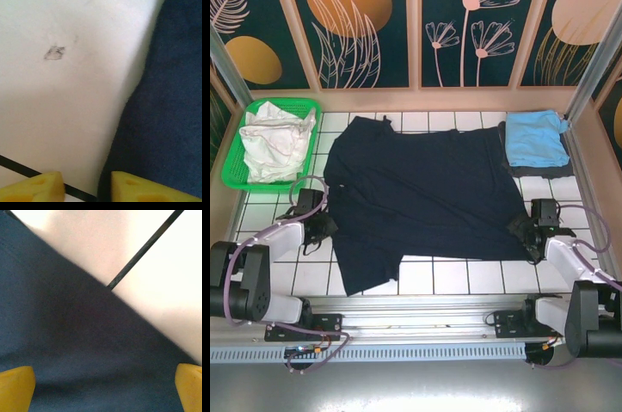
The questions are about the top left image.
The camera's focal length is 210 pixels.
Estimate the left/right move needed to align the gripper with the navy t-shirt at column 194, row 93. Close to 5.2 cm to the right.
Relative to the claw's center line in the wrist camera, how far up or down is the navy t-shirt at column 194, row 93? Move 3.3 cm up.
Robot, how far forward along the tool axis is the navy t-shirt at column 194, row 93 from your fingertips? Still 2.2 cm.
